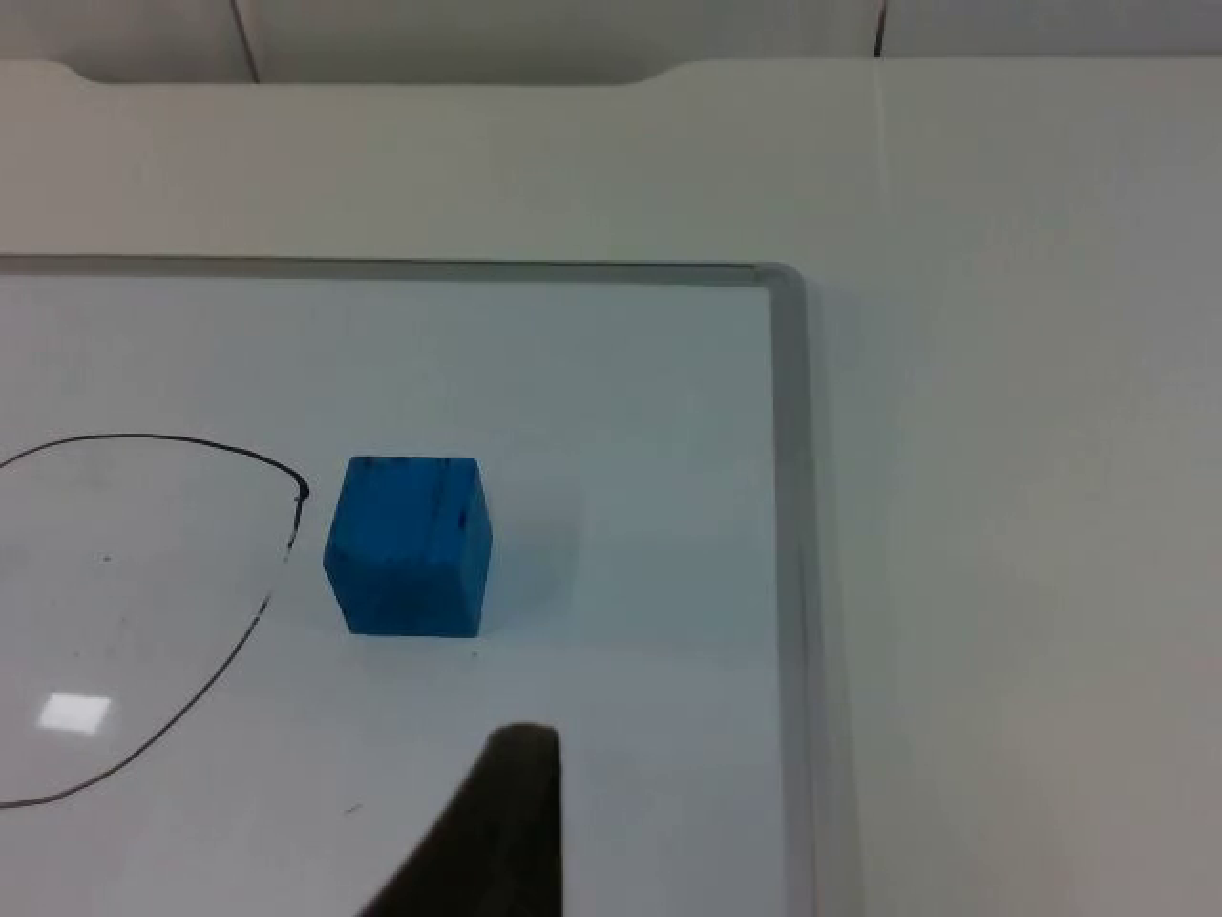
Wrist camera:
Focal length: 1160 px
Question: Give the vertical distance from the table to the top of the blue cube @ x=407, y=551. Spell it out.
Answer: Five centimetres

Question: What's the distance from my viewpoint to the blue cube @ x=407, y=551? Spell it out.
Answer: Forty-one centimetres

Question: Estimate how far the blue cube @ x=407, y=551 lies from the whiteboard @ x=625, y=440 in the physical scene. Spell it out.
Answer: Thirteen centimetres

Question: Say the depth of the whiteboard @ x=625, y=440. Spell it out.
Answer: Fifty-one centimetres

